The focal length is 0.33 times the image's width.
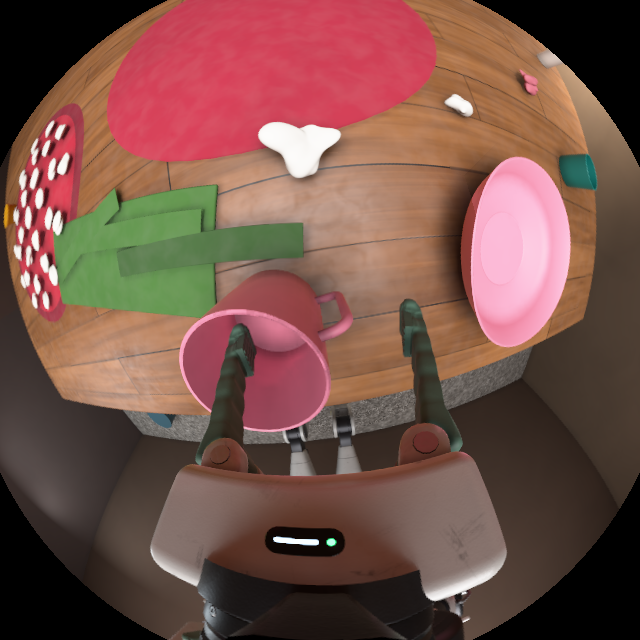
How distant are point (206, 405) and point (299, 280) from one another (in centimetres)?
20.1

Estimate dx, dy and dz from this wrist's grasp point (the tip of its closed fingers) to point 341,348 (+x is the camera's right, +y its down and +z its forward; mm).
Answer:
(34, 44, 196)

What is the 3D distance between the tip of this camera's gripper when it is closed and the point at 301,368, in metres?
0.141

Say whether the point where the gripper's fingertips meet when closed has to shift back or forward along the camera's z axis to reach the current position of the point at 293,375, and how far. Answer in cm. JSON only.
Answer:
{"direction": "forward", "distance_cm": 11.9}

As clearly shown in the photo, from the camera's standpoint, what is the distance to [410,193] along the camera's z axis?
266 millimetres

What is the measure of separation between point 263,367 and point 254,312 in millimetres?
185

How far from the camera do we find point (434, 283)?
0.328 meters

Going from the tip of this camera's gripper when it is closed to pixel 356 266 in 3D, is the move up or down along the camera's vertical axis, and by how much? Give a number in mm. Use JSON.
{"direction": "up", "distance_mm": 87}

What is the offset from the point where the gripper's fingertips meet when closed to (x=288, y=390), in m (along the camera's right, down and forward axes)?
(-0.045, 0.087, 0.094)

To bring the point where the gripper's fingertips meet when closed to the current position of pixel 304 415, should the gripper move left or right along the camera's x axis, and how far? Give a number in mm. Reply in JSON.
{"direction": "left", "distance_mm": 20}

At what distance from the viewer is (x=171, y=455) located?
1483 mm

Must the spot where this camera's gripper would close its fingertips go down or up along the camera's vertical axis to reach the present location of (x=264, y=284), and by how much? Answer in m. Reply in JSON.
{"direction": "up", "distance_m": 0.045}

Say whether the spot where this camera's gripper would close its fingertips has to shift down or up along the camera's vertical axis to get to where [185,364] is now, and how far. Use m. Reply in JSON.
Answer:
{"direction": "down", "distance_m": 0.038}

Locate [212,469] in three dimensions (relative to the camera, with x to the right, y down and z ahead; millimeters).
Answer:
(-36, 49, 52)

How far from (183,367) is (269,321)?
176mm

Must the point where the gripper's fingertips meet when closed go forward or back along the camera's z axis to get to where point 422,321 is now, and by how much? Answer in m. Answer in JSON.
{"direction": "back", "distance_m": 0.041}

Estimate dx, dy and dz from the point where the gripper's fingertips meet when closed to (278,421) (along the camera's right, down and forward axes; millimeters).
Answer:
(-52, 111, 49)

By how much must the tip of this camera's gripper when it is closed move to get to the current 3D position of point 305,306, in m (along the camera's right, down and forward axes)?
(-0.019, -0.021, 0.045)

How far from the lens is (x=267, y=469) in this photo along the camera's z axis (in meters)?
1.395

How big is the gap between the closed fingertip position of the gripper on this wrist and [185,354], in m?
0.137
